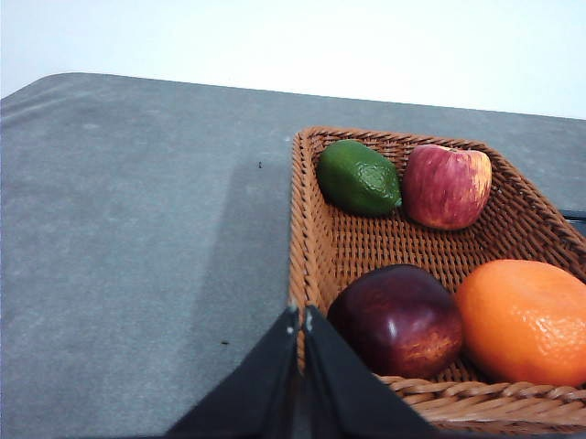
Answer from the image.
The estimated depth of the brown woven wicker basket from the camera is 33.5 cm.
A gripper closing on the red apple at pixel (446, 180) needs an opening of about 6.9 cm.
